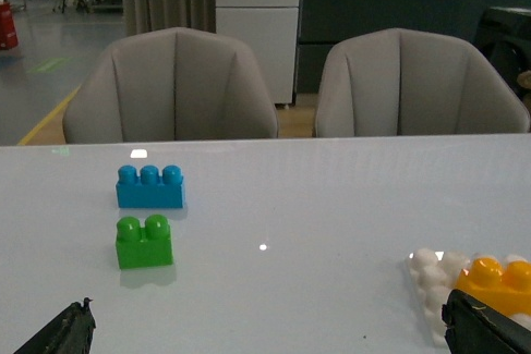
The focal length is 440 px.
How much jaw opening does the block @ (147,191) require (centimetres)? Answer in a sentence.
Measured across, the block @ (147,191) comes to 6.1 centimetres.
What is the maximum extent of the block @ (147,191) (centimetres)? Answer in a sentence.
The estimated length of the block @ (147,191) is 9.6 centimetres.
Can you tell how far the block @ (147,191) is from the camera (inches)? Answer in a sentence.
Seen from the camera, the block @ (147,191) lies at a depth of 24.5 inches.
